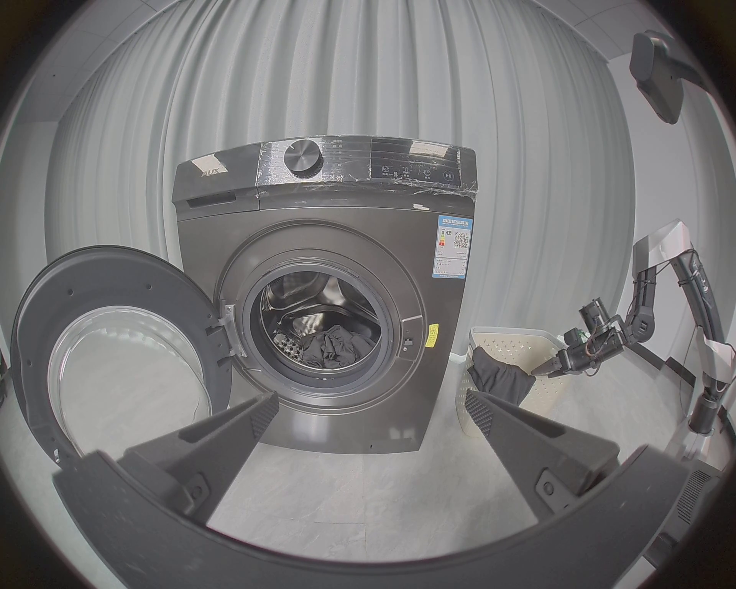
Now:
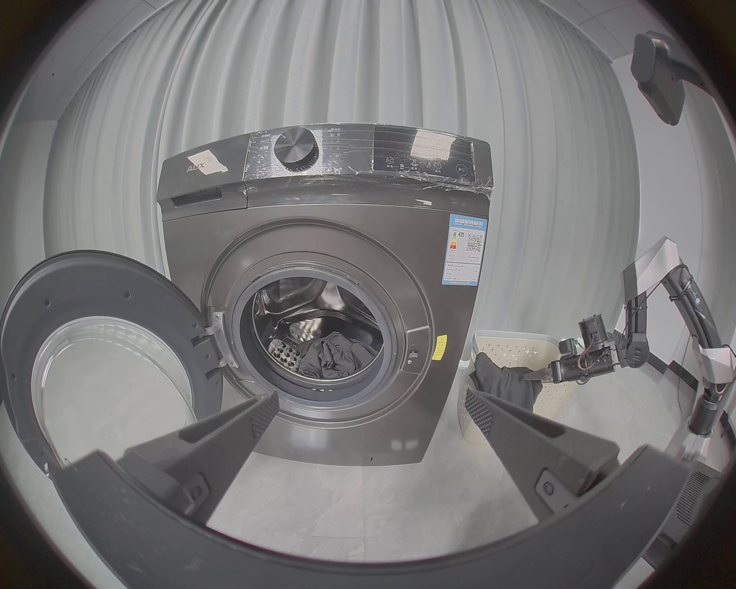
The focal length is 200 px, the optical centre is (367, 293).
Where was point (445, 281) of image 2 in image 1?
[435, 274]
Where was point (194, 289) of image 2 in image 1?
[208, 283]
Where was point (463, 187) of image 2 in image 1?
[450, 191]
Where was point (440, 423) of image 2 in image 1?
[437, 415]
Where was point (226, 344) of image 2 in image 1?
[236, 335]
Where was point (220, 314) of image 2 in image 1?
[231, 307]
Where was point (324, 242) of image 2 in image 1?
[327, 240]
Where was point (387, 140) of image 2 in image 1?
[383, 150]
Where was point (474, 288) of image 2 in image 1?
[462, 281]
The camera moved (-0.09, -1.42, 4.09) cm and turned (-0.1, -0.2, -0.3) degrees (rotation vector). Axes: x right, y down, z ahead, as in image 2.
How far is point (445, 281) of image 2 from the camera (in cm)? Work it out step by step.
Match in image 1: (435, 274)
Lens distortion: small
With the camera's turn undone = (435, 274) rotated by (0.1, 0.2, 0.3) degrees = (436, 274)
Parallax in x = 436 − 445 = -9 px, too small to triangulate
Depth ≈ 31.0 cm
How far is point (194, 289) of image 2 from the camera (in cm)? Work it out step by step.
Match in image 1: (208, 283)
Lens distortion: too large to triangulate
Depth ≈ 31.4 cm
